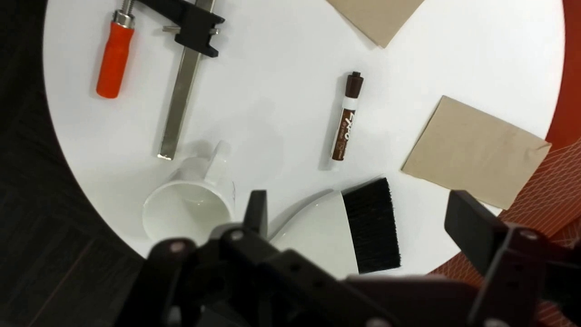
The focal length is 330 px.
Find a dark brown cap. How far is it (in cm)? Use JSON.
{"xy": [354, 80], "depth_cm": 37.2}
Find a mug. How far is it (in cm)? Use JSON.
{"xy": [188, 205], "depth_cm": 39.5}
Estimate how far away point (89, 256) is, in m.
1.404
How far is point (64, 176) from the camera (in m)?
1.237
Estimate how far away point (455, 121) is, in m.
0.419
